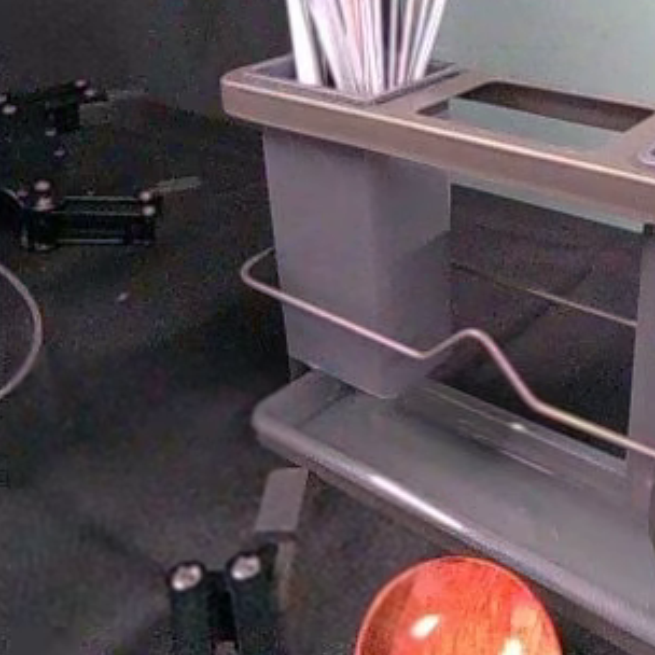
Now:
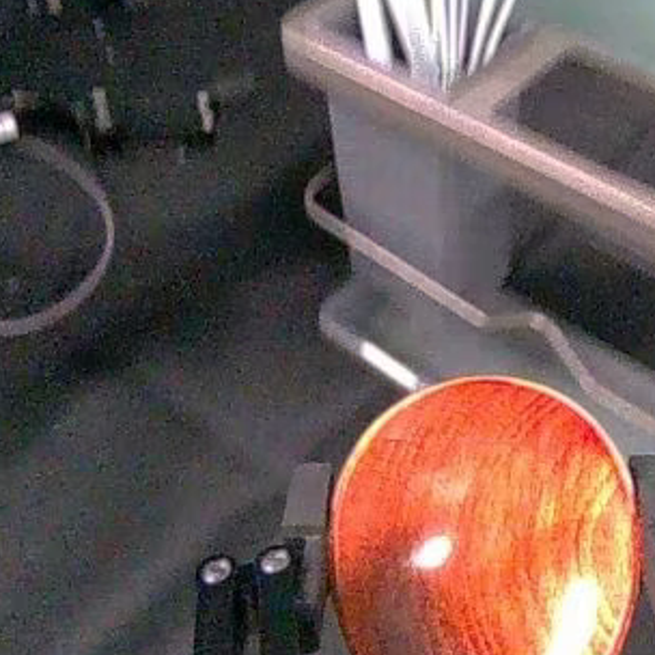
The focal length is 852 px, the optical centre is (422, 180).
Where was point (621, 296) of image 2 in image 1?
[577, 400]
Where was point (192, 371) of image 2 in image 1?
[111, 480]
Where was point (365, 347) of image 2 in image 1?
[303, 441]
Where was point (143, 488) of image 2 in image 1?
[39, 596]
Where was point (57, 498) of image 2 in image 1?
out of view
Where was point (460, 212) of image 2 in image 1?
[394, 247]
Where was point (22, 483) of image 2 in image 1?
out of view
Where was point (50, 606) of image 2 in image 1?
out of view
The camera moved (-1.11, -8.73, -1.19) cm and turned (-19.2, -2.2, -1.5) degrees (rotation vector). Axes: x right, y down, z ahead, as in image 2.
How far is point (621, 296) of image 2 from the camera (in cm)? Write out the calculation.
Match in image 1: (577, 400)
Lens distortion: small
Without the rotation = (577, 400) rotated by (19.2, 2.2, 1.5) degrees = (604, 114)
Shift in y = 114 - 296 = -182 px
Pixels from centre = 114 - 180 = -66 px
Depth = (focal length * move down - pixels from centre * move ahead) / shift = (852 * (-8.73) - (-66) * (-1.19)) / (-182) = (-7437.96 - 78.54) / (-182) = -7516.5 / (-182) = 41.3 cm
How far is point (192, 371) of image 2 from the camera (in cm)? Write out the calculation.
Match in image 1: (111, 480)
Lens distortion: small
Without the rotation = (111, 480) rotated by (19.2, 2.2, 1.5) degrees = (160, 174)
Shift in y = 174 - 371 = -197 px
Pixels from centre = 174 - 180 = -6 px
Depth = (focal length * move down - pixels from centre * move ahead) / shift = (852 * (-8.73) - (-6) * (-1.19)) / (-197) = (-7437.96 - 7.14) / (-197) = -7445.1 / (-197) = 37.8 cm
